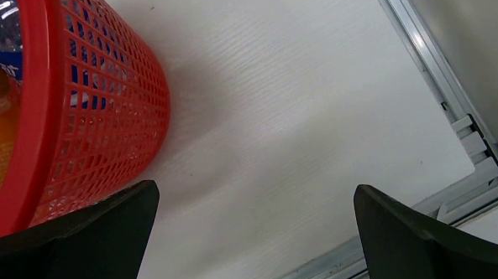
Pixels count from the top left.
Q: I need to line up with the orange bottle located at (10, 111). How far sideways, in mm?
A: 158 mm to the left
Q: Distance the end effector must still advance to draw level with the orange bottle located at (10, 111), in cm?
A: 6.9 cm
